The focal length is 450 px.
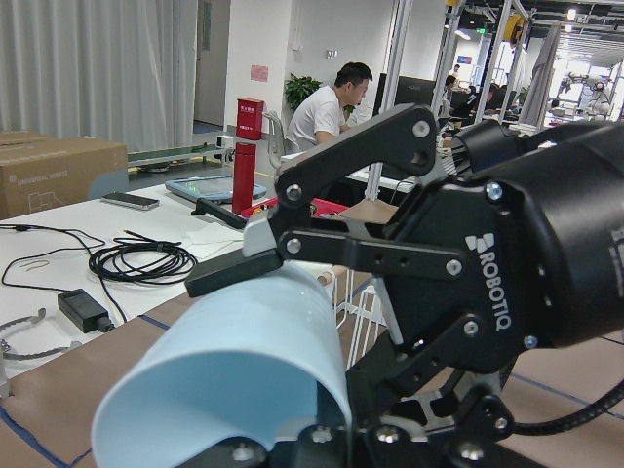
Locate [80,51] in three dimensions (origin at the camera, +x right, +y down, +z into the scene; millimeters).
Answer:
(-1819, -1437, 3506)

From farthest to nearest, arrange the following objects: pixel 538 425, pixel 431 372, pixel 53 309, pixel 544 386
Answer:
1. pixel 53 309
2. pixel 544 386
3. pixel 538 425
4. pixel 431 372

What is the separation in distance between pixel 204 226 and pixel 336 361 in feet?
3.918

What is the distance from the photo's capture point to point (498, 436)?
0.608 feet

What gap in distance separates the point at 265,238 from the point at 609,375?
790mm

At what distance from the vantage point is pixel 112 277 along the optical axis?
3.128 feet

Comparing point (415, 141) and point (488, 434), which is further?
point (488, 434)

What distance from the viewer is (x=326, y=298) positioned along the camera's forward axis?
0.191m

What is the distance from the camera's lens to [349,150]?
154mm

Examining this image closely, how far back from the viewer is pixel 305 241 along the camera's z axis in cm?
16.0

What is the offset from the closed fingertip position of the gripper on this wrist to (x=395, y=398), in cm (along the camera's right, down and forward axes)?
(1.9, 0.6, 1.5)

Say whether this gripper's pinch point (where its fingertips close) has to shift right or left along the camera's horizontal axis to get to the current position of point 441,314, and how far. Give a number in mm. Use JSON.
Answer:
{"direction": "right", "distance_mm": 36}

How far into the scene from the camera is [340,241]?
160 millimetres

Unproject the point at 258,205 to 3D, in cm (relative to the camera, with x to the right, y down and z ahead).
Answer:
(-17.2, -9.5, 140.0)

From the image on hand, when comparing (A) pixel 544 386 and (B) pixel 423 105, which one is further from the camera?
(A) pixel 544 386

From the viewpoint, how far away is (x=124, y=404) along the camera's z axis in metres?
0.146

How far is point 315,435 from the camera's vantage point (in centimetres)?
11.2

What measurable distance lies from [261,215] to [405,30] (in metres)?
1.298

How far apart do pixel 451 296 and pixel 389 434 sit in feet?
0.236

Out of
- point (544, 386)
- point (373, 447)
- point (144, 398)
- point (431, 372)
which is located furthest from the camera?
point (544, 386)

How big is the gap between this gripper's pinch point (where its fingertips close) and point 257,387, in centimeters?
4.1

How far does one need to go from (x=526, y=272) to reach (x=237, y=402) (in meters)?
0.120

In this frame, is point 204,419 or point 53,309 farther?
point 53,309

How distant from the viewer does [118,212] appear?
1316 millimetres

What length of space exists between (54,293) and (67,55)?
3.262 metres

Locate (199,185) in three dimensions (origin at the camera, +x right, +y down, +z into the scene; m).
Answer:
(-0.391, -0.171, 1.539)

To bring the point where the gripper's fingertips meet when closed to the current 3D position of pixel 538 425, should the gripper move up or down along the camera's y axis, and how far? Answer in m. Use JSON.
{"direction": "down", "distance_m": 0.030}
